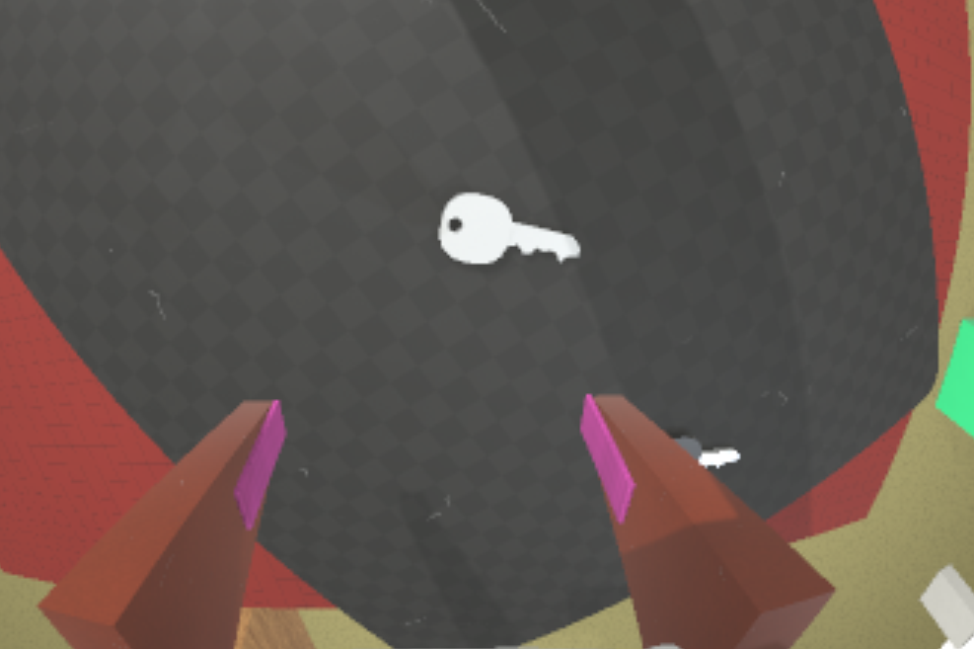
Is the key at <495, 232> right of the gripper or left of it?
right
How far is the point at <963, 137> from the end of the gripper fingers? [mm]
249 mm
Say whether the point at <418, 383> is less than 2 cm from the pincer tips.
no
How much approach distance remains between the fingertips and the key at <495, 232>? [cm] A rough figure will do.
5 cm
